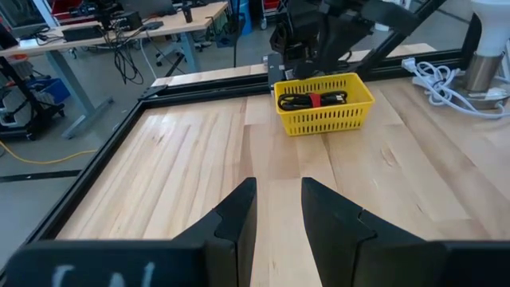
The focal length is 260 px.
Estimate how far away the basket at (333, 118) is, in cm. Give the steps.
Actual size: about 15.1 cm
Edge pixels: (277, 110), (374, 98)
Size in pixels = sqrt((374 - 277)^2 + (110 - 98)^2) = 98 px
Distance from the camera = focal length * actual size / size in pixels = 260 * 15.1 / 98 = 40.1 cm
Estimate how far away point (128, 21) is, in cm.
174.0
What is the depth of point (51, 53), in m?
2.181
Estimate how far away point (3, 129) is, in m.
2.399
